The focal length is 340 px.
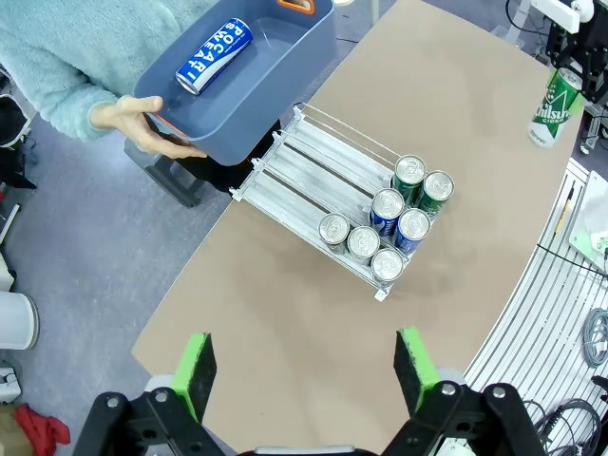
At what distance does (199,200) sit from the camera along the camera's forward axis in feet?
5.742

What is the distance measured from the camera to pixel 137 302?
1.673m

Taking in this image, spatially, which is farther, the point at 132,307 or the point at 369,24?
the point at 369,24

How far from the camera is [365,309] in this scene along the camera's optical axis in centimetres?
63.6

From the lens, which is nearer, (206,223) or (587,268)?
(587,268)

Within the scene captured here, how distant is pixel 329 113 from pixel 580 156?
1.662 meters

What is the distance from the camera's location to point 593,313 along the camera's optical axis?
0.641 m

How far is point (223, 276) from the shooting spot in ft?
2.285

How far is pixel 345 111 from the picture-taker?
0.731 m

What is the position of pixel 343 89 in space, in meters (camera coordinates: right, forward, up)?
(0.089, 0.745, 0.327)

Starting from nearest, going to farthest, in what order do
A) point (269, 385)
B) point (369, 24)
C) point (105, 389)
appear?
1. point (269, 385)
2. point (105, 389)
3. point (369, 24)

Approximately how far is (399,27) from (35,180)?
2667 millimetres

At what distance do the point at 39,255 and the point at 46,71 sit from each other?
2053mm

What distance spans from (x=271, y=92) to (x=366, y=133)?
0.313 meters

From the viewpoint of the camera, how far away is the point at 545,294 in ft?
2.270

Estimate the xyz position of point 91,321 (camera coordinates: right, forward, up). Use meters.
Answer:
(-1.252, 1.685, -0.532)

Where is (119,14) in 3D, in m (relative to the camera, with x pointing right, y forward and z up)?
(-0.305, 0.421, 0.354)

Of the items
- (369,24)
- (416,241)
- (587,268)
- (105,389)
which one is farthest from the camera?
(369,24)

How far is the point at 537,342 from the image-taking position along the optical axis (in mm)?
669

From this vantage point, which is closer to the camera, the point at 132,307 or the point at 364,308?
the point at 364,308

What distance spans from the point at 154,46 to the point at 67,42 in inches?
6.31

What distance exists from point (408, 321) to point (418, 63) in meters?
0.596

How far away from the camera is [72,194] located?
6.325 feet
